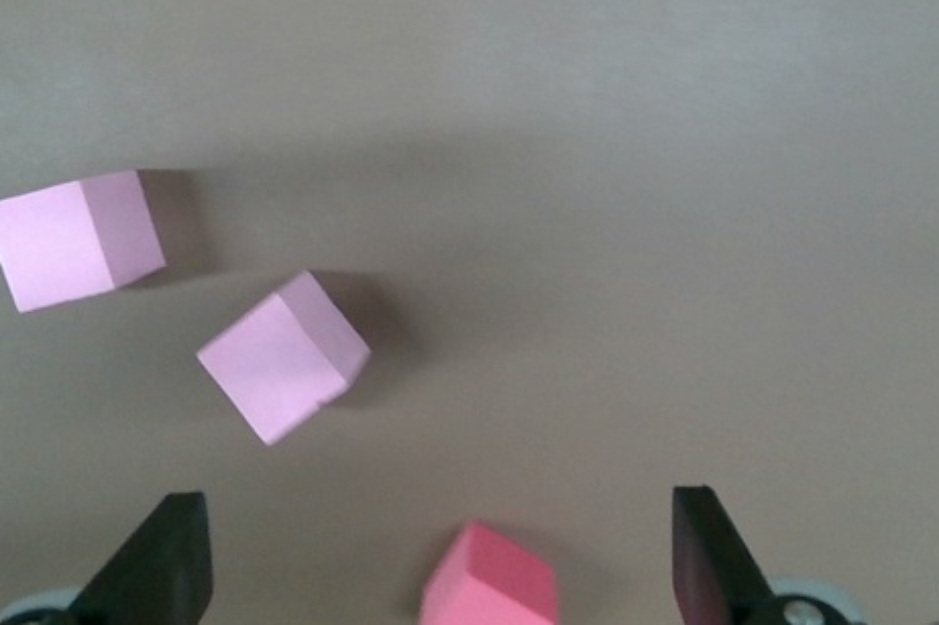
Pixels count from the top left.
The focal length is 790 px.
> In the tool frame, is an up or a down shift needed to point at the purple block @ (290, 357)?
Shift down.
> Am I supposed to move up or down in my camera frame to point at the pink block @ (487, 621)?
Direction: down.
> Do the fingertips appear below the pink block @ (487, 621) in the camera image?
No.
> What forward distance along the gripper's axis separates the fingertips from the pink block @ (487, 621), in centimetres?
The pink block @ (487, 621): 25.6 cm.
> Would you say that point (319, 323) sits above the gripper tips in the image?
Yes.
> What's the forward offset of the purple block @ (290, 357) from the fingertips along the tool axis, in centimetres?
Approx. 25.9 cm.
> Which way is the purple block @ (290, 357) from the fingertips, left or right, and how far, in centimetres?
Maybe 9.8 cm left.
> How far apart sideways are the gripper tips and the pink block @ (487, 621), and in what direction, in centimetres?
Should be 0.9 cm right.
